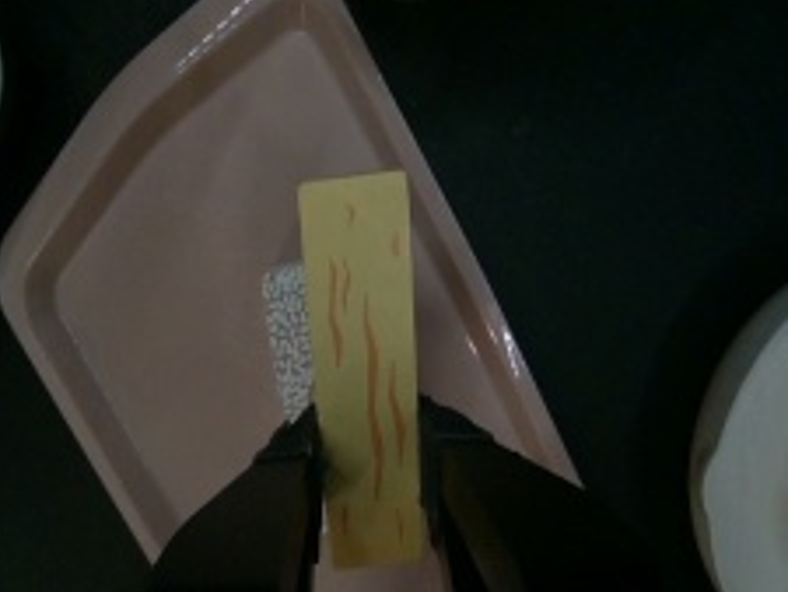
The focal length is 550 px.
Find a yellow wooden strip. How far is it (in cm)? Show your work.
Pixel: (355, 232)
Edges: (315, 373), (416, 366)
Size in pixels = √((416 - 315)² + (373 - 366)²) = 101 px
Real size ≈ 2.3 cm
Distance from the camera = focal length × real size / size in pixels = 550 × 2.3 / 101 = 12.5 cm
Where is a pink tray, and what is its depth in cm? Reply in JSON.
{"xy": [131, 274], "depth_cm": 20.1}
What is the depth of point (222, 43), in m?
0.181
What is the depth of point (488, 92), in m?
0.183
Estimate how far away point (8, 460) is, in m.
0.219
